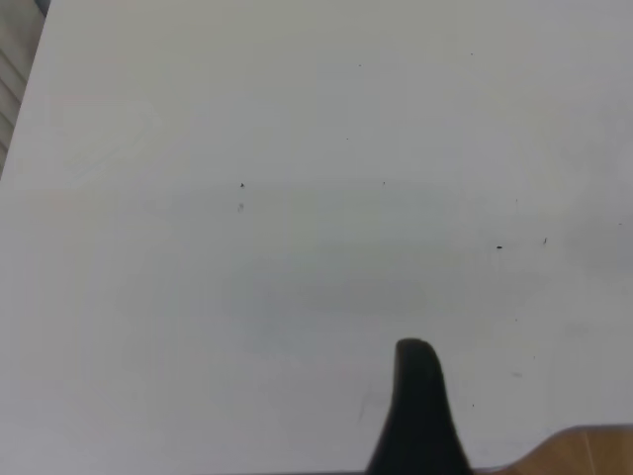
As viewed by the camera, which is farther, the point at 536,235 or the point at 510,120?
the point at 510,120

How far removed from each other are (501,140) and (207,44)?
0.289m

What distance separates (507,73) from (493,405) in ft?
0.962

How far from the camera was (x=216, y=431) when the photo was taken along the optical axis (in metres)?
0.420

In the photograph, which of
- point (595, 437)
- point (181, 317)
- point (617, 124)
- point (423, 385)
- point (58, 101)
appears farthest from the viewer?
point (58, 101)

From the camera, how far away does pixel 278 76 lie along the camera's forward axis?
559mm

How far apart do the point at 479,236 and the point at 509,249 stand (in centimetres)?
2.5

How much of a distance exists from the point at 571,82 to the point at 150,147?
37.0 centimetres

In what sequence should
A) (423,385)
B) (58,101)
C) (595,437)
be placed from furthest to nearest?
1. (58,101)
2. (595,437)
3. (423,385)

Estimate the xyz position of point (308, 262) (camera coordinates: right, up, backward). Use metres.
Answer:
(-0.012, -0.014, -0.473)

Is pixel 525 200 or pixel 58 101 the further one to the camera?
pixel 58 101

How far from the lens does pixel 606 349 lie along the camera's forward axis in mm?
427

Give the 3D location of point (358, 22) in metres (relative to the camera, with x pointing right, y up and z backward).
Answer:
(0.034, 0.212, -0.581)

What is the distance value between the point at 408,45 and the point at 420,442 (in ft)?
1.721

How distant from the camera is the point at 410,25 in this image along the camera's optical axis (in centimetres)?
57.5

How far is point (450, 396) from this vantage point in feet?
1.378

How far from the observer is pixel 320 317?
45.2cm

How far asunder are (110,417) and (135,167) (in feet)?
0.691

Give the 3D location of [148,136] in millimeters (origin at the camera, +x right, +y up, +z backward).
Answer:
(-154, 96, -538)

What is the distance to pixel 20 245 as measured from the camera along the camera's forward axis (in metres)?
0.496

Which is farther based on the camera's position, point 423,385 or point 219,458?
point 219,458

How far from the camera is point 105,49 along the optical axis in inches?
23.15

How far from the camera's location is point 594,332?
43.3cm
